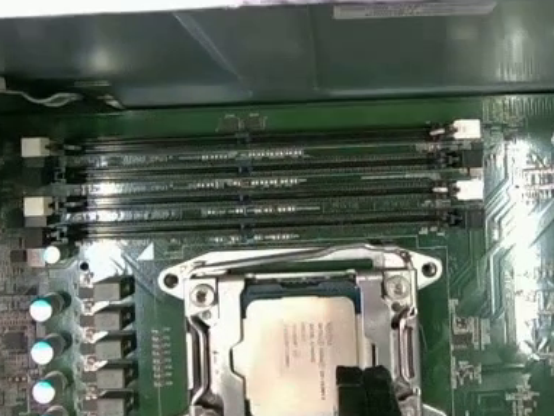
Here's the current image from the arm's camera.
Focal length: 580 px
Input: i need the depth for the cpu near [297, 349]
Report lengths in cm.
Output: roughly 20.7cm
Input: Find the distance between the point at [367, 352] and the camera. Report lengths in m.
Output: roughly 0.205m
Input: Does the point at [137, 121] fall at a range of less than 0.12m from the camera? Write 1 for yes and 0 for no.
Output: 0
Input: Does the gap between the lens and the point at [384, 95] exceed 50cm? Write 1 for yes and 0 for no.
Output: 0
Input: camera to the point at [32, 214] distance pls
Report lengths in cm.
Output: roughly 20.2cm
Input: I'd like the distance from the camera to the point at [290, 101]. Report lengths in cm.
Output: roughly 20.0cm
